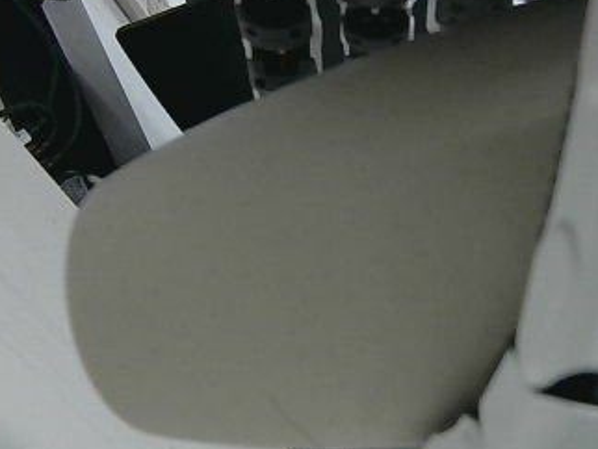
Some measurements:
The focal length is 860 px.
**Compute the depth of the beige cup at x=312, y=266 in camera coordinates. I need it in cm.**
11.7

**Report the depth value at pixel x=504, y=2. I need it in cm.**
11.8

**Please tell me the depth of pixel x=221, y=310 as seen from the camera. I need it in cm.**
12.6

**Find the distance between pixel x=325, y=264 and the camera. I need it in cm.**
11.6

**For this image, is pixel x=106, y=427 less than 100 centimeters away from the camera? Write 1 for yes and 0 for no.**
1

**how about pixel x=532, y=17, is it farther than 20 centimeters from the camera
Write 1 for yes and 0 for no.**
0

